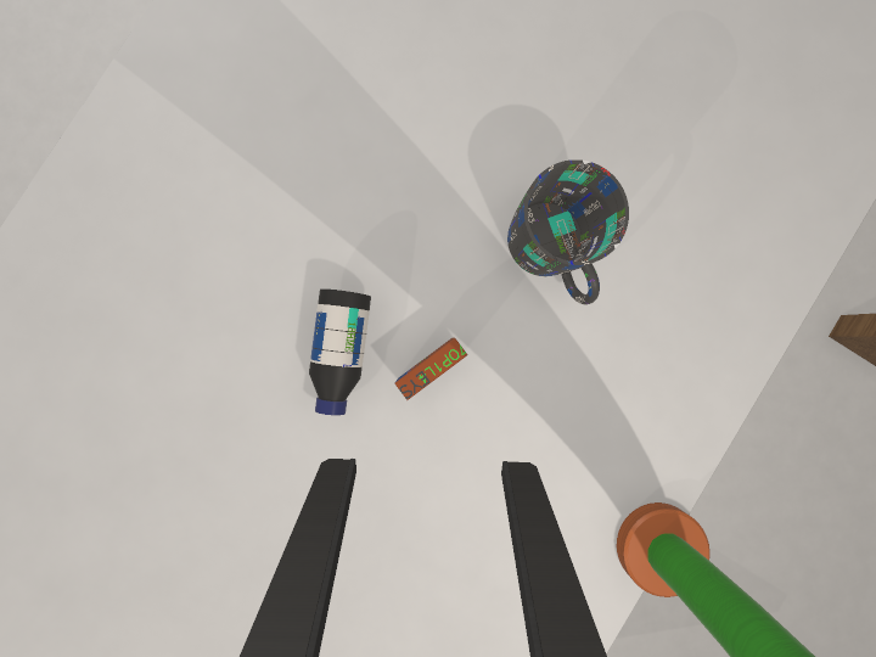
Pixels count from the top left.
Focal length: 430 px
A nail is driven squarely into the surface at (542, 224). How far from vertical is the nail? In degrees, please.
0 degrees
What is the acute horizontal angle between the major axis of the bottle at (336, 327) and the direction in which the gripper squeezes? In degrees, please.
84 degrees
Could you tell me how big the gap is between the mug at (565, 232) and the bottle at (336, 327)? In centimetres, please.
15 cm
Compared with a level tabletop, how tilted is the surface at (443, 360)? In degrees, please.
0 degrees
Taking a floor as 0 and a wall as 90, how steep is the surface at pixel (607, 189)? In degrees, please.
89 degrees
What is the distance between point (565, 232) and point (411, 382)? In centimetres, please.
23 cm
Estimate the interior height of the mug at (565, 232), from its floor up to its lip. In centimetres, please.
10 cm
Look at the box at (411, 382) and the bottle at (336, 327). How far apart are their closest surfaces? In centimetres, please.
4 cm
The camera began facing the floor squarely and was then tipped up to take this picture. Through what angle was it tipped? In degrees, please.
2 degrees
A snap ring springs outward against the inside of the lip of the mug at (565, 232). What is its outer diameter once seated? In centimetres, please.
8 cm
